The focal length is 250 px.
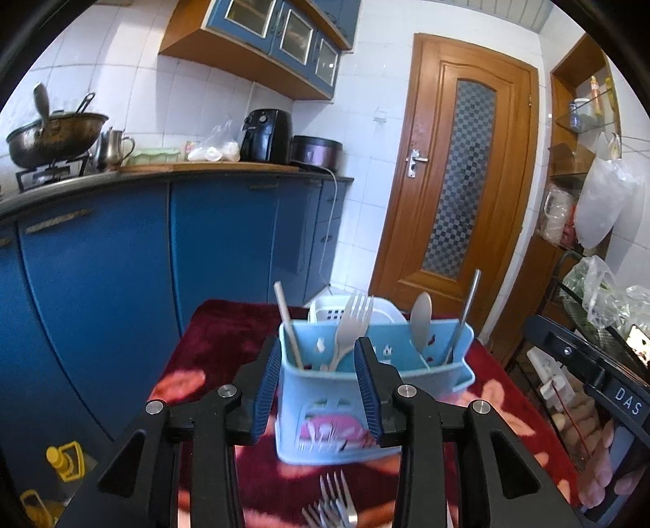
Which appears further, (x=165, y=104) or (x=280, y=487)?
(x=165, y=104)

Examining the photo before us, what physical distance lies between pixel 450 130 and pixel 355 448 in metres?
1.573

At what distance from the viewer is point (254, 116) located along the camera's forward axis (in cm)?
95.7

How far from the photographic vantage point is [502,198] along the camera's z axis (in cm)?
115.2

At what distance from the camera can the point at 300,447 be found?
0.191 metres

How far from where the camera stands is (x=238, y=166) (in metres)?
0.636

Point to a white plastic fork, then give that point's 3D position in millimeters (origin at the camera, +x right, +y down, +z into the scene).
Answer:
(353, 321), at (27, 36, 209)

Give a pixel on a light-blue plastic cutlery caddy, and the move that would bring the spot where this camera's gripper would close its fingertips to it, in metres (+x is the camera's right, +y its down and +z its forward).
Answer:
(321,393), offset (0.001, 0.044, 0.030)

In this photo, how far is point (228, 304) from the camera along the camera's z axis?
1.489 feet

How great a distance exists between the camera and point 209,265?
70.3 centimetres

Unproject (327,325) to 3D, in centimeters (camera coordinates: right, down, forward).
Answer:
(0.6, 4.0, 20.9)

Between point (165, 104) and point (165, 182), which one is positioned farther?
point (165, 104)

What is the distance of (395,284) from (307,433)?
151.8cm

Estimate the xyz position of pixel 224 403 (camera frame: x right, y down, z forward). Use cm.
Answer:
(-3.2, 4.1, 7.1)

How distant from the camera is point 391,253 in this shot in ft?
5.084

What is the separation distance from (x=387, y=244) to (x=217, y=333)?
134.3 cm

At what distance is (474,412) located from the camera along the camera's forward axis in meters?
0.061

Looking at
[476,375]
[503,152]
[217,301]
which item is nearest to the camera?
[476,375]

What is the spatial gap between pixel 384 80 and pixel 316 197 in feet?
3.148

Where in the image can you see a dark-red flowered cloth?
(211, 349)
